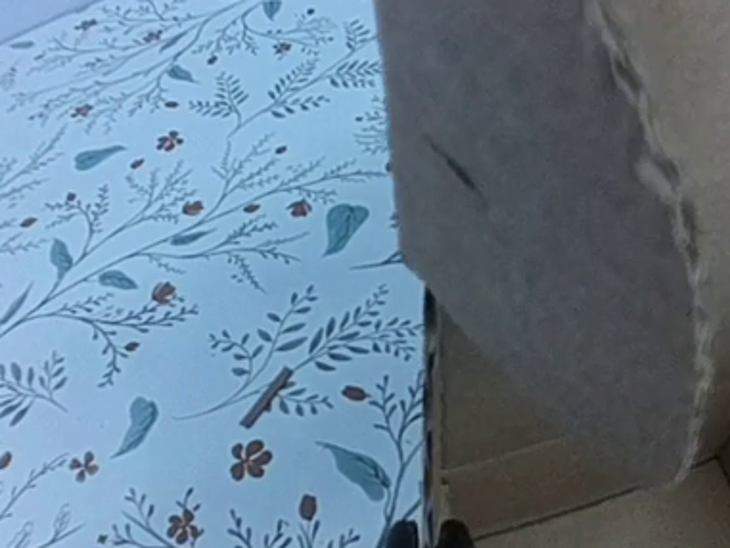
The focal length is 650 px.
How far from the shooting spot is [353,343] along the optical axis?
0.876 ft

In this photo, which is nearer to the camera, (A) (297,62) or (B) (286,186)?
(B) (286,186)

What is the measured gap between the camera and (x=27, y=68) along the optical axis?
0.432m

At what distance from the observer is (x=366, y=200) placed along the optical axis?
0.318 metres

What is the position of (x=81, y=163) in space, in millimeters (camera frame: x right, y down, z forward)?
(-166, -61, 353)

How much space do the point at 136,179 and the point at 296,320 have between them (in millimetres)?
135

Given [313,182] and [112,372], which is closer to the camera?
[112,372]

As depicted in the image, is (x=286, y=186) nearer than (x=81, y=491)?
No

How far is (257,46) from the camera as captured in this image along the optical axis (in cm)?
41.6

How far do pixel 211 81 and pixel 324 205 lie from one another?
0.141 meters

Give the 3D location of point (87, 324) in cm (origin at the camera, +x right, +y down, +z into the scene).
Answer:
(-12.7, 2.5, 28.1)

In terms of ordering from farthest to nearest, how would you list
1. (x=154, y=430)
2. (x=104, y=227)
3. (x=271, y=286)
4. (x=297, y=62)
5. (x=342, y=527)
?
(x=297, y=62) → (x=104, y=227) → (x=271, y=286) → (x=154, y=430) → (x=342, y=527)

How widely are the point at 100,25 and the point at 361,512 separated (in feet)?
1.378

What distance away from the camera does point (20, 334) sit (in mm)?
280

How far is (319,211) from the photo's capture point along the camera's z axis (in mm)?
315

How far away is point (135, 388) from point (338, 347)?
87 millimetres

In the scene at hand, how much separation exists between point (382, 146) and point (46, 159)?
0.202 metres

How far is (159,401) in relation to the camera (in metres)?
0.255

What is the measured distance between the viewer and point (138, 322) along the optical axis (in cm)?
28.0

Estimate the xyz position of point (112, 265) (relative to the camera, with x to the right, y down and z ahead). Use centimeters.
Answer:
(-12.3, -0.3, 30.2)

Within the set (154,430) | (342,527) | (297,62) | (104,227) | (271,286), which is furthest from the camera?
(297,62)

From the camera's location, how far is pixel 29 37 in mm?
463
